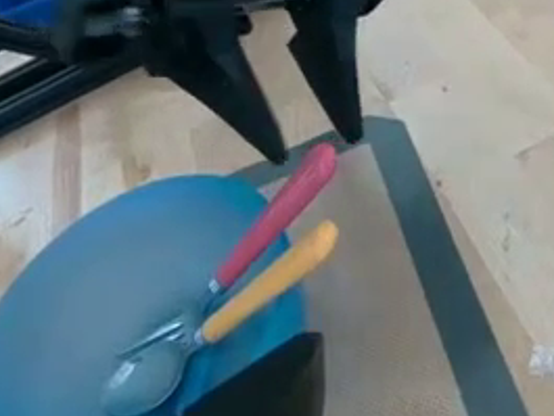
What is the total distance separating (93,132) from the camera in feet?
1.966

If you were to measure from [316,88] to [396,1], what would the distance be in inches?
8.92

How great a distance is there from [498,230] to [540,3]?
20.3cm

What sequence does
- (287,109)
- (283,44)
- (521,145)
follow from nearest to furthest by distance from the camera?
1. (521,145)
2. (287,109)
3. (283,44)

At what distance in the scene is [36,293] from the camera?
1.273 feet

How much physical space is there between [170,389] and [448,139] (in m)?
0.218

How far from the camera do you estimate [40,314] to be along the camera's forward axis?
0.388 m

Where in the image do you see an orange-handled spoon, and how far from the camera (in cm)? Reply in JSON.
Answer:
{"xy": [274, 281], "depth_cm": 28.8}

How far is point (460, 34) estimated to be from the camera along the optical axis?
475 millimetres

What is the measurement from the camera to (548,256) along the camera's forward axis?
1.066ft

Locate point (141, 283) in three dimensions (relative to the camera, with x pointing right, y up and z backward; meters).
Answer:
(-0.076, -0.044, -0.406)

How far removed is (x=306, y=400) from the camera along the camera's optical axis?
0.291 ft

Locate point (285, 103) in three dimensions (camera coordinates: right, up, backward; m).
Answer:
(0.008, 0.077, -0.511)

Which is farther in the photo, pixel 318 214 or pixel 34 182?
pixel 34 182

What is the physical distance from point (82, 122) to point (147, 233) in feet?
0.837

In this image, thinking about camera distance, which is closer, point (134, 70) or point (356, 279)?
point (356, 279)

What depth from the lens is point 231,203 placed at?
1.196ft

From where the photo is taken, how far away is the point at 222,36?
307mm
